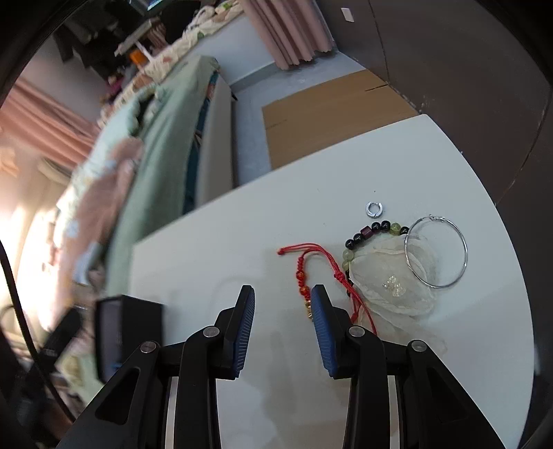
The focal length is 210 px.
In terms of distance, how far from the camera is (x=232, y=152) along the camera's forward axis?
99.5 cm

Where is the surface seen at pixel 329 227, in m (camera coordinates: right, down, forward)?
(0.037, -0.008, 0.160)

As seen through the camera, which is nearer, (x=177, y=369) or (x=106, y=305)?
(x=177, y=369)

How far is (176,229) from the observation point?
24.7cm

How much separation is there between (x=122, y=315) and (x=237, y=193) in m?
0.18

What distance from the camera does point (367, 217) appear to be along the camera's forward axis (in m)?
0.15

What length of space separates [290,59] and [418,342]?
1513mm

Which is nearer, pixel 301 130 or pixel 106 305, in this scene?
pixel 106 305

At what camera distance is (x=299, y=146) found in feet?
2.66

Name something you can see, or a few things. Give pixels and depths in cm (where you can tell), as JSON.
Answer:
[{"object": "thin silver hoop", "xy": [437, 252]}, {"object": "small silver ring", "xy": [374, 210]}, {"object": "red cord bracelet", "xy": [301, 274]}, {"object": "black box", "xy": [121, 328], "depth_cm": 15.0}, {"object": "sheer white pouch", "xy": [387, 280], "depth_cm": 12.6}, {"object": "dark bead bracelet", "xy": [373, 231]}]

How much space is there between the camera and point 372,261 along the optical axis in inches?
5.33

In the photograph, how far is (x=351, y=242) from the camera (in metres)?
0.14

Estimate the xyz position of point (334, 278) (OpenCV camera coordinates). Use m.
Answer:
(0.038, 0.029, 0.145)

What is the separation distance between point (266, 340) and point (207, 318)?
0.07 meters

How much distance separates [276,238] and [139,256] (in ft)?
0.76

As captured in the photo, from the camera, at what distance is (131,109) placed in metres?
0.54

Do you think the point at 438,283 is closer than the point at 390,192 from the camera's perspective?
Yes

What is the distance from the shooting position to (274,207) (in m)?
0.19
